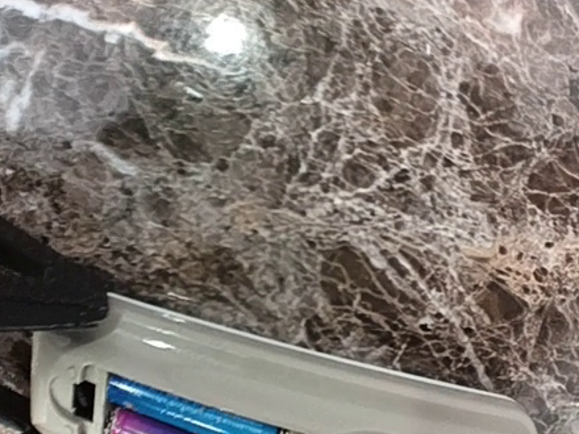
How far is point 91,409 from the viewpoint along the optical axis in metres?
0.10

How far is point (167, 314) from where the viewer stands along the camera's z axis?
0.333ft

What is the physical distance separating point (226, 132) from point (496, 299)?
0.08 metres

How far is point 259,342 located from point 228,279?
1.9 cm

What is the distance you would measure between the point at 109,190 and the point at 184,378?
0.181ft

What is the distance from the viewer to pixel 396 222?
104mm

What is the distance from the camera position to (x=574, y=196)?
0.10 metres

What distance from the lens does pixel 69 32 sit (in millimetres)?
117

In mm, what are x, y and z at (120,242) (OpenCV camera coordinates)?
(-46, 6, 116)

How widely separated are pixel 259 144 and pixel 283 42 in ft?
0.09

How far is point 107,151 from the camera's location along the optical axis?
0.12 m

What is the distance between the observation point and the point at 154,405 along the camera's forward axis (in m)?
0.10

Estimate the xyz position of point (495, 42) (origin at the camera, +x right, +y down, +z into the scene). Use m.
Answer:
(0.051, -0.044, 0.099)

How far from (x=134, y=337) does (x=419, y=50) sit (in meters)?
0.10

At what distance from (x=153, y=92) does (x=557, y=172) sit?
105 millimetres

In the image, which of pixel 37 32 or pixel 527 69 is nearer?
pixel 527 69

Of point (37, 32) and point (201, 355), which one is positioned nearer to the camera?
point (201, 355)

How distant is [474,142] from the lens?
101mm

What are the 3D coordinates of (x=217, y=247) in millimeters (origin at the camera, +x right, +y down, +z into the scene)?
(-18, 8, 111)

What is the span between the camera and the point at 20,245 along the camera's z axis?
90 millimetres
